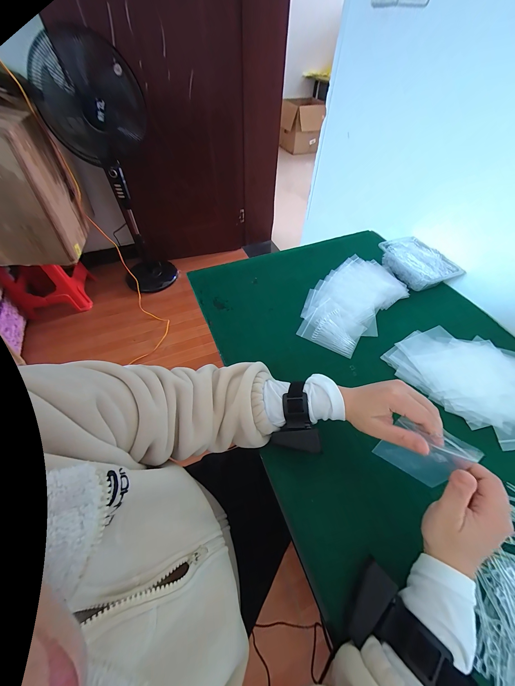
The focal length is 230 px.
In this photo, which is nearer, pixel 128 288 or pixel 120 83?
pixel 120 83

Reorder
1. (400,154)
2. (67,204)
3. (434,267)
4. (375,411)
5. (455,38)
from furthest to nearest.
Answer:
(67,204), (400,154), (455,38), (434,267), (375,411)

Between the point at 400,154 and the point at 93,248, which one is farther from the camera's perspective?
the point at 93,248

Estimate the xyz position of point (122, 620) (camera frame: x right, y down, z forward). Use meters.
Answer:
(-0.096, 0.198, 0.167)

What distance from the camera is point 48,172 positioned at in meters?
0.954

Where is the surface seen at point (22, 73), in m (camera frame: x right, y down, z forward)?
(-0.885, -1.016, 0.883)

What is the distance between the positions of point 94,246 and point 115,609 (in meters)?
1.865

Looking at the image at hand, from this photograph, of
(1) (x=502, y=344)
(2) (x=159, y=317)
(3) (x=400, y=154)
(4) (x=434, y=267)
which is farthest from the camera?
(2) (x=159, y=317)

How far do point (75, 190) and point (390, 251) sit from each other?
1.482 m

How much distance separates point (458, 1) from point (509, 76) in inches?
9.16

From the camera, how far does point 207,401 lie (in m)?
0.341

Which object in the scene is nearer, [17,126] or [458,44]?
[458,44]

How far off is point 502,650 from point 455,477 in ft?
0.632

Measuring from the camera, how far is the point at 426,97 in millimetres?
715

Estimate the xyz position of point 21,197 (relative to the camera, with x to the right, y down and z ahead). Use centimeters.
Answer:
(-92.0, -56.8, 91.6)

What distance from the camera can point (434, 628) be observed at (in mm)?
218

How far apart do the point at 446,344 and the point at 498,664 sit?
429mm

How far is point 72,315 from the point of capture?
4.754 ft

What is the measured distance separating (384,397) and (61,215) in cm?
140.1

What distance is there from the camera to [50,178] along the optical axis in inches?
37.69

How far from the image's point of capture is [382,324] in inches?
20.27

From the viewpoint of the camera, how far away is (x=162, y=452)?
11.16 inches

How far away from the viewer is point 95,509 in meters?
0.139
